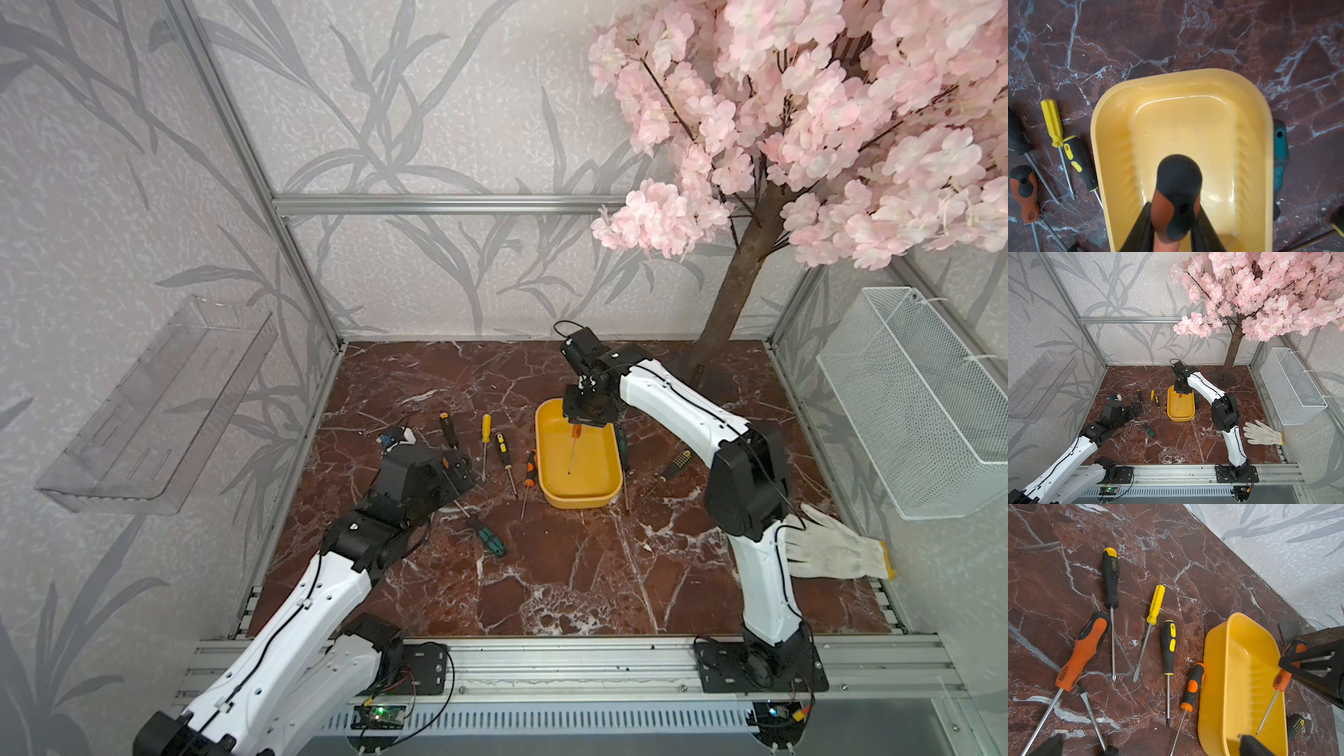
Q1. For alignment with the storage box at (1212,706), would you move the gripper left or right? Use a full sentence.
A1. The side of the gripper that the storage box at (1212,706) is on is the right.

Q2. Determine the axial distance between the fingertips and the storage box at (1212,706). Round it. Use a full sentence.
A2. Counting only the direction the gripper points, the storage box at (1212,706) is ahead of the jaw tips by 15 cm.

